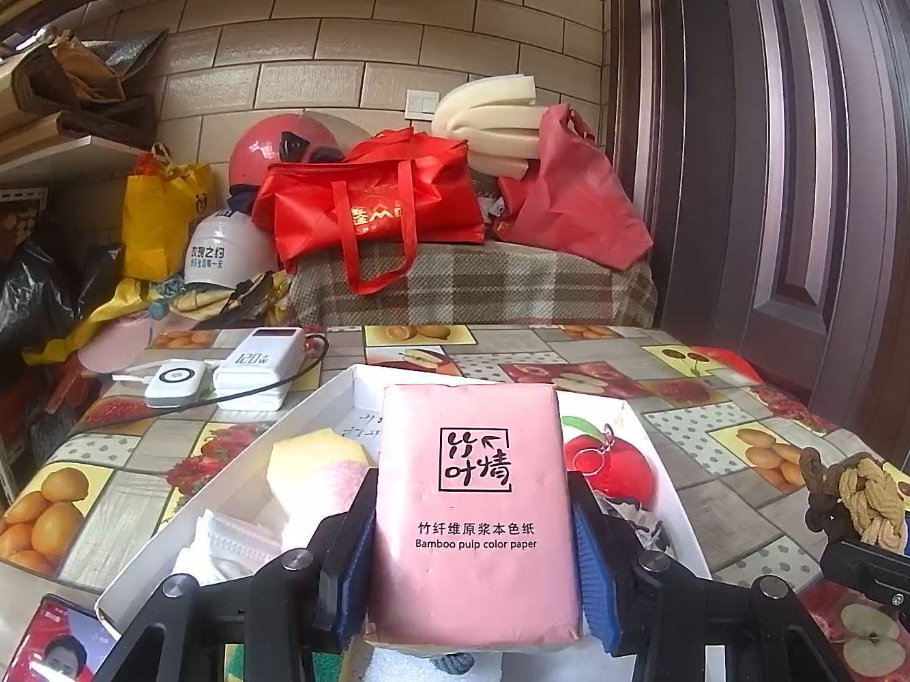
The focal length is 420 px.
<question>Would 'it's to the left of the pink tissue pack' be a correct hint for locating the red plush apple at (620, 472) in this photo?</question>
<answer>no</answer>
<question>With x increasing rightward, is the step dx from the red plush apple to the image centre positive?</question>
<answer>no</answer>
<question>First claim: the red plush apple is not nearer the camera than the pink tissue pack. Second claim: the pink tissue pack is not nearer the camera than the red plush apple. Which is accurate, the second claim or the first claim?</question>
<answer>the first claim</answer>
